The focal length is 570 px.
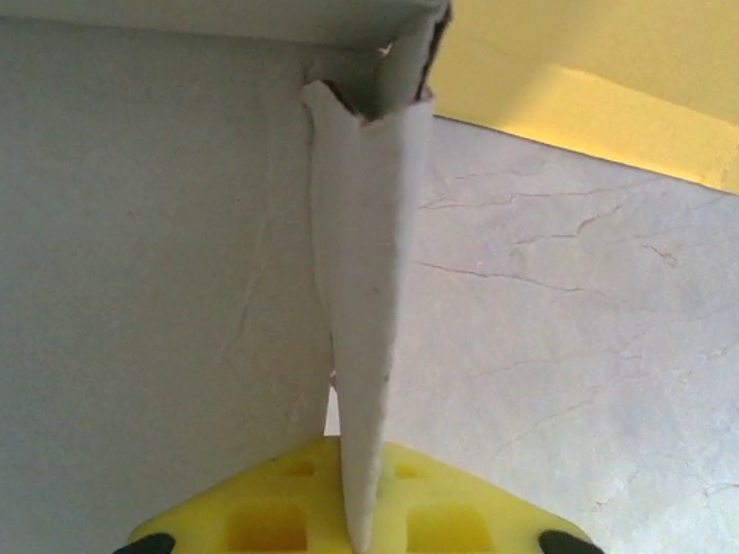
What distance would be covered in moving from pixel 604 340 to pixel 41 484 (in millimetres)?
196

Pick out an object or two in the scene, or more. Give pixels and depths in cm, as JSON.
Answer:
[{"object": "box floor", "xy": [90, 269], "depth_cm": 10.2}]

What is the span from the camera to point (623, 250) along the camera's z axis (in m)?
0.235

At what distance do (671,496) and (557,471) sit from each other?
0.220ft

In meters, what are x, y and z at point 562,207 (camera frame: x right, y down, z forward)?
(0.073, -0.027, 0.219)

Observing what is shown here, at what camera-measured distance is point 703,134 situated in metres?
0.247

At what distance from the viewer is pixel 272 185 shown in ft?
0.313

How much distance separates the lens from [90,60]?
0.090m

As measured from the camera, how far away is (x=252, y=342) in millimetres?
103

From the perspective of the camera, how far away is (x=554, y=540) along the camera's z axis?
2.49 inches

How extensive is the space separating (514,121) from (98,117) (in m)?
0.150

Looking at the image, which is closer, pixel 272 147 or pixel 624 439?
pixel 272 147

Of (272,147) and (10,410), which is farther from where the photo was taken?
(10,410)

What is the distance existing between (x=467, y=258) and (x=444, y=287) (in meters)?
0.014

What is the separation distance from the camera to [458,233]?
195 millimetres

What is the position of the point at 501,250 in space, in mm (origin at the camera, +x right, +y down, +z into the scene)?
(46, -9, 204)

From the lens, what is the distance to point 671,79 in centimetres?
23.0

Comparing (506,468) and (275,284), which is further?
(506,468)
